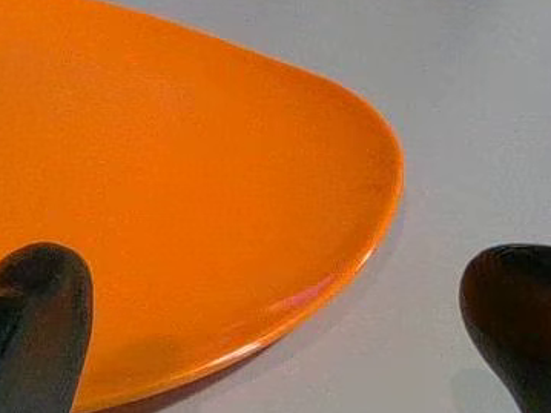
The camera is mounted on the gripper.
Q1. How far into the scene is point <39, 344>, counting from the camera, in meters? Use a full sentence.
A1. Point <39, 344> appears at a camera distance of 0.073 m.

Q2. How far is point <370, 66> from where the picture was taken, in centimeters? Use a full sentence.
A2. Relative to the camera, point <370, 66> sits at a depth of 30.5 cm.

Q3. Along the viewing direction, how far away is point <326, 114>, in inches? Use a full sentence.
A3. Point <326, 114> has a depth from the camera of 9.2 in.

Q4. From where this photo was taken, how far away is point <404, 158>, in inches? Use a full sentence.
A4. Seen from the camera, point <404, 158> lies at a depth of 9.2 in.

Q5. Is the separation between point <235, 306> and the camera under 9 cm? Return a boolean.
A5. false

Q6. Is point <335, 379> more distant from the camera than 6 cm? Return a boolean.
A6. true

